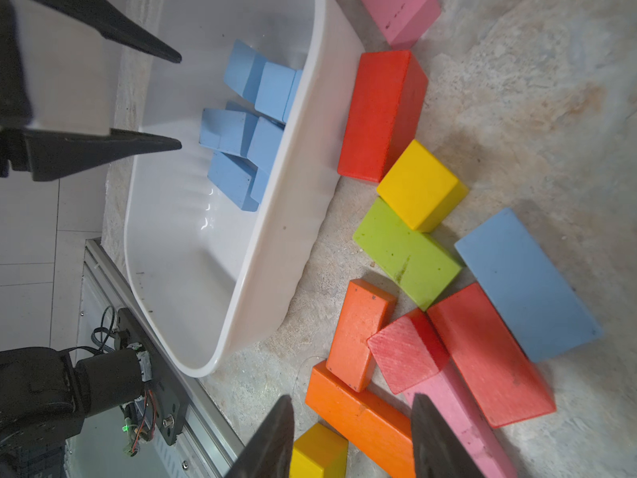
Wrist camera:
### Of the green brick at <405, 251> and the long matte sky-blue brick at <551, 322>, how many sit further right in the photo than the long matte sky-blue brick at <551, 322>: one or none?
None

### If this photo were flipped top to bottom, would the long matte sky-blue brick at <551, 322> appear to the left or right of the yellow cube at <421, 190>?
Right

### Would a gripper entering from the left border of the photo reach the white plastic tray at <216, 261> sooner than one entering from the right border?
Yes

